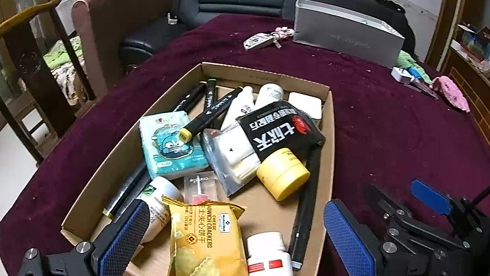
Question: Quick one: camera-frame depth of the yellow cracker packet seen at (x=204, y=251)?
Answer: Depth: 12.3 centimeters.

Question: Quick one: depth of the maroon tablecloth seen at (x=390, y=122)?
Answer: Depth: 28.6 centimeters.

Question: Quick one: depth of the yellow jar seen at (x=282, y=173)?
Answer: Depth: 17.3 centimeters.

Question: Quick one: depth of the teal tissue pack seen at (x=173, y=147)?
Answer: Depth: 19.9 centimeters.

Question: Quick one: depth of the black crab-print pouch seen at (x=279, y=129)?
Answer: Depth: 20.3 centimeters.

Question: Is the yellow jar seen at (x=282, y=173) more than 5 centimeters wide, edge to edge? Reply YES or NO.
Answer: NO.

